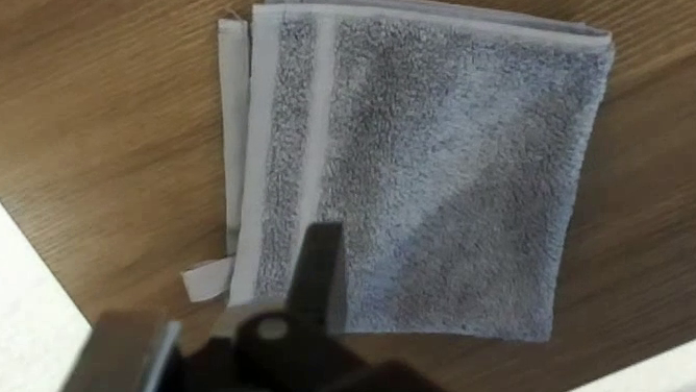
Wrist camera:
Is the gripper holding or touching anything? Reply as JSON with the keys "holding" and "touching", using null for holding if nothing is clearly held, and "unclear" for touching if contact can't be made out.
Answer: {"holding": null, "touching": "unclear"}
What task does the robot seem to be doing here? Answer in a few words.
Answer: Probably folding or picking up cloth
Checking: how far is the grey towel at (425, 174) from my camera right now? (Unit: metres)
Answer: About 0.389 m
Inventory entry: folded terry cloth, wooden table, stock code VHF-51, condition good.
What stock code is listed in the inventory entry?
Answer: VHF-51
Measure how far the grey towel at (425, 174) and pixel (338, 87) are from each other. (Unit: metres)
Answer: About 0.064 m
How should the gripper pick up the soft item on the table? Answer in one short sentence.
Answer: Pinch all the layers together at an edge and lift slowly so it stays folded.
